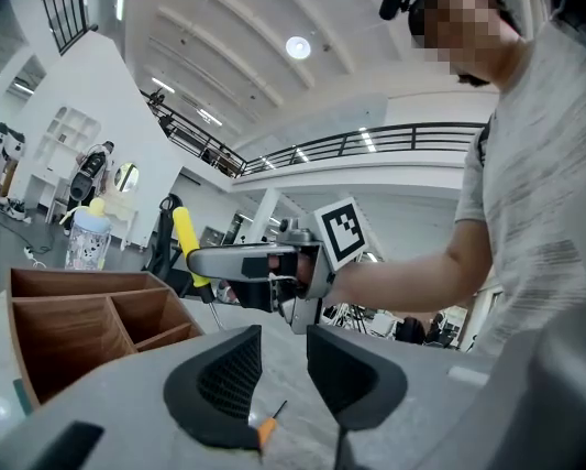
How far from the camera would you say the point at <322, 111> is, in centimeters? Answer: 356.2 cm, roughly.
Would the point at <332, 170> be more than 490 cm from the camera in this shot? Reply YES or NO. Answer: NO.
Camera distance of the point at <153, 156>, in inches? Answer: Around 94.8 in.
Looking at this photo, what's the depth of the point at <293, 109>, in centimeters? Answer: It's 413.6 cm away.
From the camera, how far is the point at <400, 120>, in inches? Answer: The point at <400, 120> sits about 92.2 in away.
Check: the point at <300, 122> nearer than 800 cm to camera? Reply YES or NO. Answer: YES.
